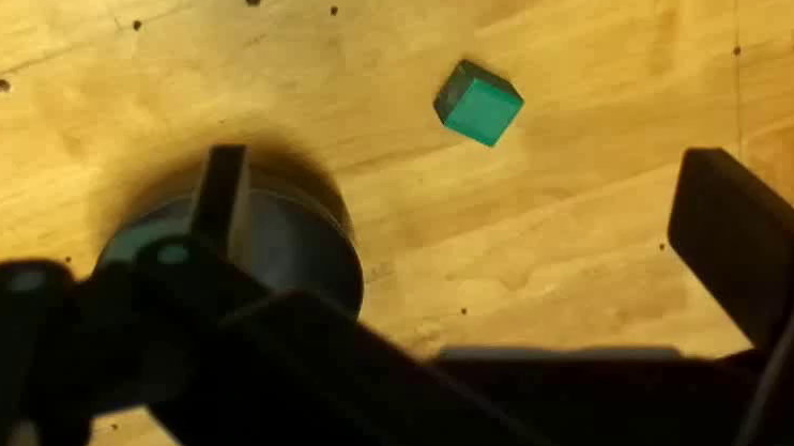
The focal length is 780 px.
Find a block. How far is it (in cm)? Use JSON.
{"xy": [481, 110], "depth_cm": 50.7}
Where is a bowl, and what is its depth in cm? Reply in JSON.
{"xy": [303, 249], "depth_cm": 50.4}
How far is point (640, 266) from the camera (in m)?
0.623
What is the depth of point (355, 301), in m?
0.518
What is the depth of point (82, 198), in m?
0.538
